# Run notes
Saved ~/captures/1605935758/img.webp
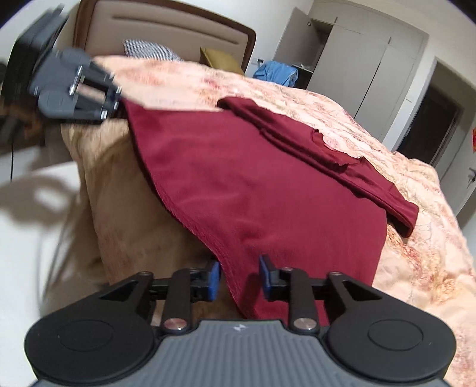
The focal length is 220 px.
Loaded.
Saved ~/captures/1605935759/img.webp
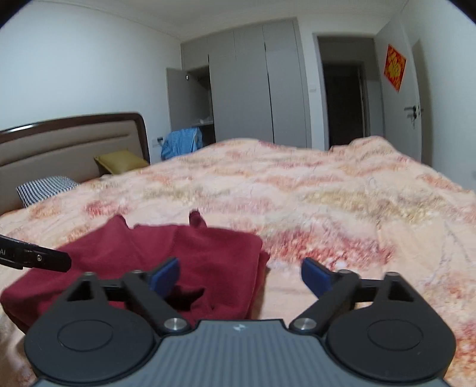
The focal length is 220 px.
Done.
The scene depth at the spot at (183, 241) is 23 cm.
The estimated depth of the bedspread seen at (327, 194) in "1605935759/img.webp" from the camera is 48 cm.
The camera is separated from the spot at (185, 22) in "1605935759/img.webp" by 236 cm.
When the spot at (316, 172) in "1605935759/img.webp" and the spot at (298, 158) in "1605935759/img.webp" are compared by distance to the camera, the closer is the spot at (316, 172) in "1605935759/img.webp".
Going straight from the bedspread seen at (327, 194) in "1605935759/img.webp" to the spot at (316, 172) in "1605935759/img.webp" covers 26 cm.
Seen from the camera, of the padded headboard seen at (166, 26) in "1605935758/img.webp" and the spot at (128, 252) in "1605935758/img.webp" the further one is the padded headboard seen at (166, 26) in "1605935758/img.webp".
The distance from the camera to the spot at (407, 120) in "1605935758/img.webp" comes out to 206 cm.
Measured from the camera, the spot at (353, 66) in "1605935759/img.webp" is 314 cm away.
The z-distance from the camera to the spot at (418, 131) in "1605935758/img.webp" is 293 cm.
